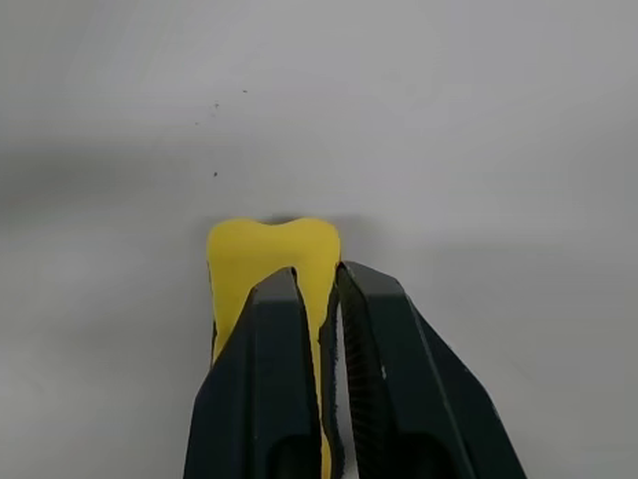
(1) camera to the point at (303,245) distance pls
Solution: Approximately 12.8 cm
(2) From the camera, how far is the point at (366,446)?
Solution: Approximately 7.6 cm
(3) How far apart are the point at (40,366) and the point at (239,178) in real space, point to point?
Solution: Approximately 7.5 cm
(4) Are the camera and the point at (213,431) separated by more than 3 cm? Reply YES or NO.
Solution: YES
